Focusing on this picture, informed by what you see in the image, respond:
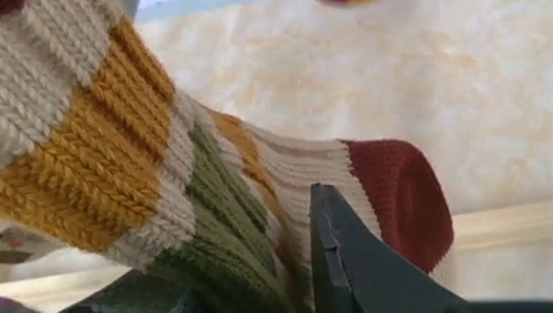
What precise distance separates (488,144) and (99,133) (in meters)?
0.34

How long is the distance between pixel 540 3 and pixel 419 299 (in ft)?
1.19

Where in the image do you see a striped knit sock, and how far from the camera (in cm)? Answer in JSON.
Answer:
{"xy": [64, 147], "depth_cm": 7.3}

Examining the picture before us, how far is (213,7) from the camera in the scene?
564 millimetres

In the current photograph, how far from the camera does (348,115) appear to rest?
448mm

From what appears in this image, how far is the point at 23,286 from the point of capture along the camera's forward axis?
55.1cm

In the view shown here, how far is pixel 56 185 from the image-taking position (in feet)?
0.24

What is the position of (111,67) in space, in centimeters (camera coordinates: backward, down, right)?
(-7.7, -1.1, -2.0)

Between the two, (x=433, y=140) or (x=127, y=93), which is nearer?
(x=127, y=93)

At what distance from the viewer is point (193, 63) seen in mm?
557

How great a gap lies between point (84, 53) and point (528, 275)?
1.087ft

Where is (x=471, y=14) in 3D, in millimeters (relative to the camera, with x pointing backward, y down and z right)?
(-413, -98, 134)

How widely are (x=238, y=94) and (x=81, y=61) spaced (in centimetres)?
44.3

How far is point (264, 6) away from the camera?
527 mm

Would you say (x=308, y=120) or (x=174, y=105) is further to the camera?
(x=308, y=120)

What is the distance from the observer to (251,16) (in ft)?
1.75

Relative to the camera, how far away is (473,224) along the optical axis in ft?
1.23

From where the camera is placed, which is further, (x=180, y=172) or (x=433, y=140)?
(x=433, y=140)
